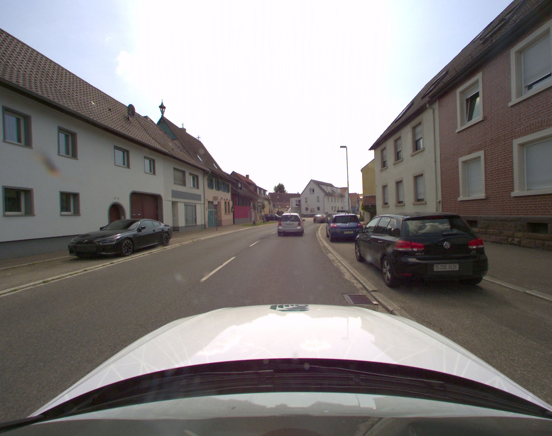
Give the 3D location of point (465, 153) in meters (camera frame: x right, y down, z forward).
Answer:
(7.99, -2.68, 9.58)

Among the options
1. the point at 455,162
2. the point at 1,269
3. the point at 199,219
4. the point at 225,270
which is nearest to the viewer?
the point at 225,270

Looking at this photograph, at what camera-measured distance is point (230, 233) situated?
1875 centimetres

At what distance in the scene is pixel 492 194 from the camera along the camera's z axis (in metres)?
8.39

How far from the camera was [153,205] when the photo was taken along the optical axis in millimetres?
17352

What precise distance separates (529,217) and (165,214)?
19.6m

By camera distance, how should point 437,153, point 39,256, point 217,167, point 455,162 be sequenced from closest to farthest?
point 39,256 < point 455,162 < point 437,153 < point 217,167

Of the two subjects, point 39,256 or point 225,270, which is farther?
point 39,256

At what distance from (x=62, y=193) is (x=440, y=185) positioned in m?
17.7

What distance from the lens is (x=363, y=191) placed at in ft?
99.0

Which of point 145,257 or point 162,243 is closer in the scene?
point 145,257

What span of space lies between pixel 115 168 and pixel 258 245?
9283 millimetres

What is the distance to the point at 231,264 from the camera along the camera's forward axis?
24.2 ft

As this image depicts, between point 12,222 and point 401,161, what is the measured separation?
19.3 meters

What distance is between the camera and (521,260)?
5.69 m

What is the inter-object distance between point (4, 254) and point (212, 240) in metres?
7.95

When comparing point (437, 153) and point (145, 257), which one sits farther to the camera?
point (437, 153)

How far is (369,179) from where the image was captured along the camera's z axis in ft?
97.8

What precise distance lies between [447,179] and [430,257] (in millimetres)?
8984

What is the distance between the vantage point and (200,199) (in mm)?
23969

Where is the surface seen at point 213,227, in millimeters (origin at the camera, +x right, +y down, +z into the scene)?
(-7053, 1023, 27241)

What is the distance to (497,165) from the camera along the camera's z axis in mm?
8131

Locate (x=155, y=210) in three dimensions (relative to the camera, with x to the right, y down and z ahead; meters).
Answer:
(-8.65, -0.55, 17.43)
